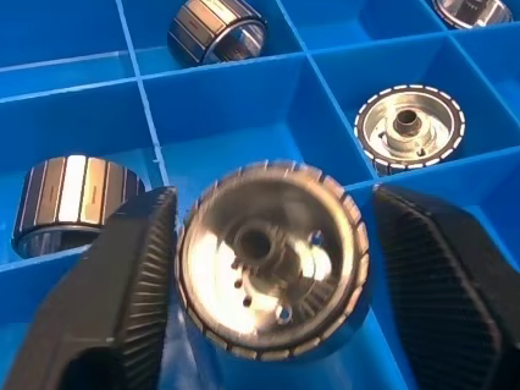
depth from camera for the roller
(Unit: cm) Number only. 9.6
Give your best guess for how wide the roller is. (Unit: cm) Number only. 3.7
